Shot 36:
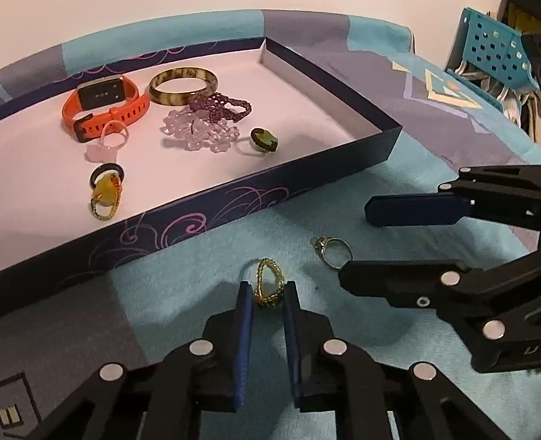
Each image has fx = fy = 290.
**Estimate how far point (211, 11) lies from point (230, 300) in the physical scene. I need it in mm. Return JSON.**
{"value_mm": 343}

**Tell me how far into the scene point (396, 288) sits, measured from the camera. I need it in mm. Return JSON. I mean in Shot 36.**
{"value_mm": 105}

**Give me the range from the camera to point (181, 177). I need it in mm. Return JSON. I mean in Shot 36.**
{"value_mm": 169}

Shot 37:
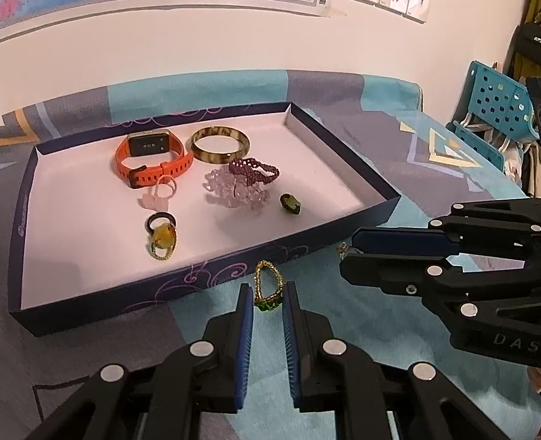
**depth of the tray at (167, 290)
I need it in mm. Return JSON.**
{"value_mm": 161}

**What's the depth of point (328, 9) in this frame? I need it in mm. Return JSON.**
{"value_mm": 363}

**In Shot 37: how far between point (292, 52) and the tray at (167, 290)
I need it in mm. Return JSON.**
{"value_mm": 387}

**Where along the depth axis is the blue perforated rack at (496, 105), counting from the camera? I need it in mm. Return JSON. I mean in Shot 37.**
{"value_mm": 628}

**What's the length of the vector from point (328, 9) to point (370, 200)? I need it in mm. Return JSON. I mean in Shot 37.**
{"value_mm": 322}

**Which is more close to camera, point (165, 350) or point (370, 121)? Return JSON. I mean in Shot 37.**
{"value": "point (165, 350)"}

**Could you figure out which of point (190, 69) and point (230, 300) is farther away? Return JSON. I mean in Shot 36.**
{"value": "point (190, 69)"}

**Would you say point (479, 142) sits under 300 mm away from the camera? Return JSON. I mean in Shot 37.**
{"value": false}

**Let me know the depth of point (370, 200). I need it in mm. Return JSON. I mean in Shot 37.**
{"value_mm": 266}

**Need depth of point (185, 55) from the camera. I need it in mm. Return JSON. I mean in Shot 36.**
{"value_mm": 240}

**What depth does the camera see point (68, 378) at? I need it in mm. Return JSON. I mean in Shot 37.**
{"value_mm": 120}

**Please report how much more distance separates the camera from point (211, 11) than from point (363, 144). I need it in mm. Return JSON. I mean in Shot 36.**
{"value_mm": 124}

